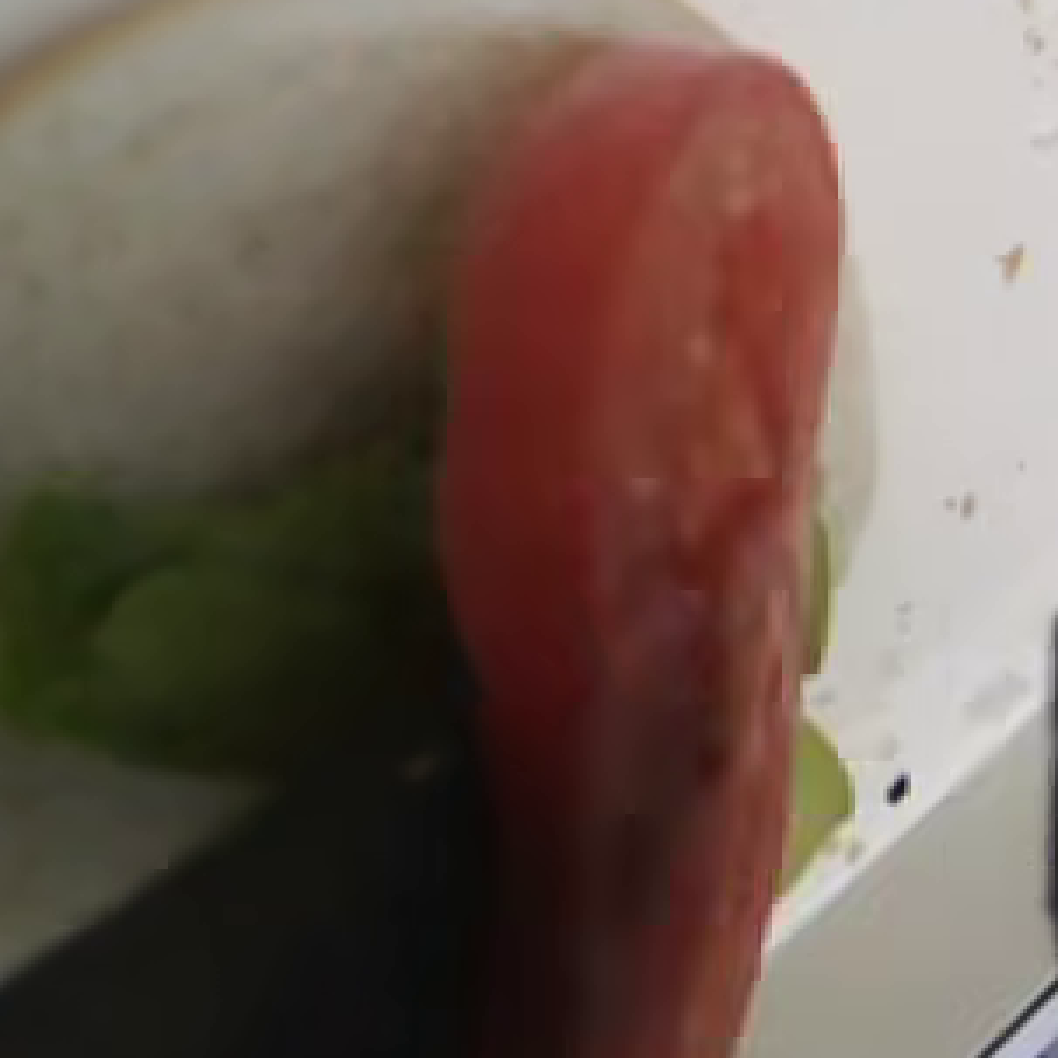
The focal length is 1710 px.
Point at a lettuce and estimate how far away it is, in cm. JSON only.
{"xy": [193, 630], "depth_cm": 11.8}
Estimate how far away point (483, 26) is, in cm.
12.8
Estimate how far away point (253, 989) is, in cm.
7.2
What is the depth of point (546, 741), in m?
0.108
